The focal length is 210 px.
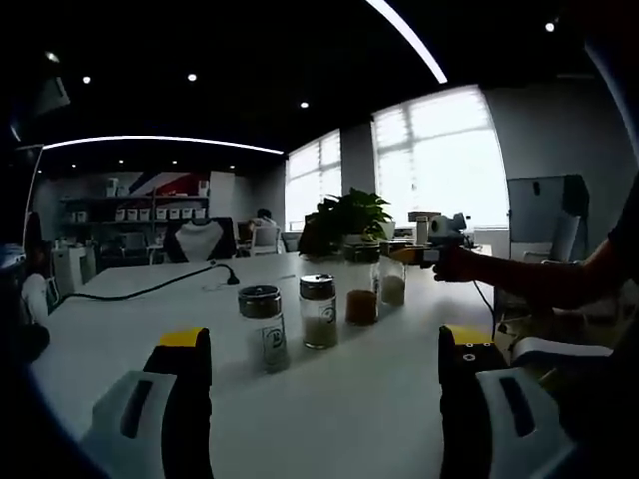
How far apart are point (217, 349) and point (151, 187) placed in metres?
5.240

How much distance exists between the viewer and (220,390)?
140 mm

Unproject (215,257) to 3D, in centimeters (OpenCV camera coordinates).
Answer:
(-63.5, 11.0, 107.6)

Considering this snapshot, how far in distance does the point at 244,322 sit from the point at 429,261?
0.318 meters

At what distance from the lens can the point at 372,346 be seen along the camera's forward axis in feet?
0.776

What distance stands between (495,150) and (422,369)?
8.072 ft

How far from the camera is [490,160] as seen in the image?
5.349ft

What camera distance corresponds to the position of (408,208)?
2457 millimetres

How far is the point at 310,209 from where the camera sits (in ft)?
12.650

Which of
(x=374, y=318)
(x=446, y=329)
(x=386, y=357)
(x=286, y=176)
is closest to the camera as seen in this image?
(x=446, y=329)

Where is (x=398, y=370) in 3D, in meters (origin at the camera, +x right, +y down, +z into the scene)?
(0.075, 0.138, 0.179)

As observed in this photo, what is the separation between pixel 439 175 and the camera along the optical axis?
6.943ft

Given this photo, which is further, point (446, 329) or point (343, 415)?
point (343, 415)

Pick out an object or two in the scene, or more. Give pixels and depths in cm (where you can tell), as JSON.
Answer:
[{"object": "white table", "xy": [150, 319]}, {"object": "black cable", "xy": [150, 289]}, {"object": "potted plant", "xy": [349, 216], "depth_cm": 101.8}]

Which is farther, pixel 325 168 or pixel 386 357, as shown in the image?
pixel 325 168

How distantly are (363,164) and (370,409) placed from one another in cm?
304.3

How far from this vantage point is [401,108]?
7.747ft

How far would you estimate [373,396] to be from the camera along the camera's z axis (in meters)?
0.144
